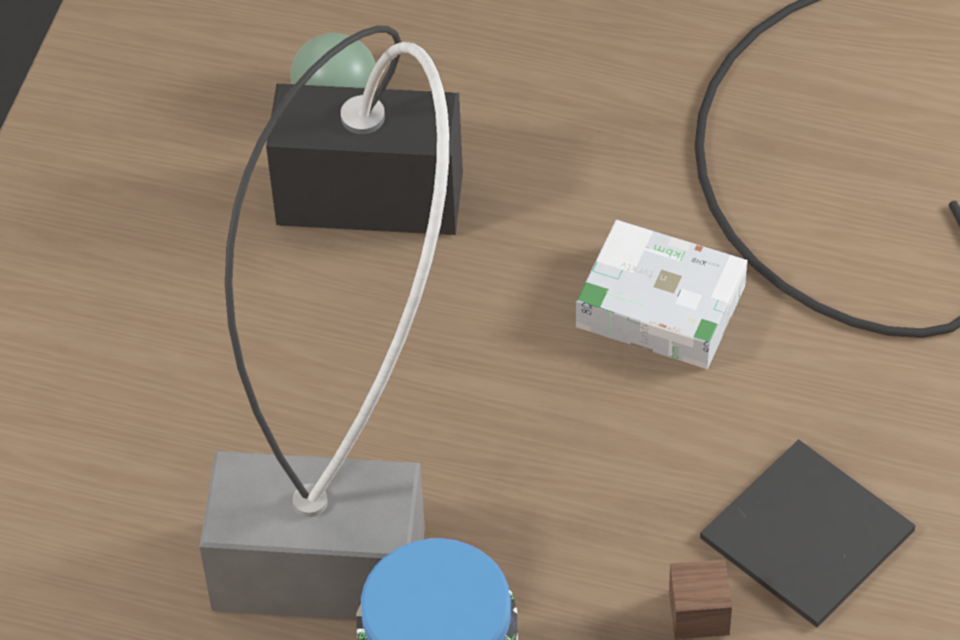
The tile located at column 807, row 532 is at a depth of 1.76 meters.
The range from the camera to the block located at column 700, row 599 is 1.71 meters.
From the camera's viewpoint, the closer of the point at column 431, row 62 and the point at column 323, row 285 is the point at column 431, row 62.
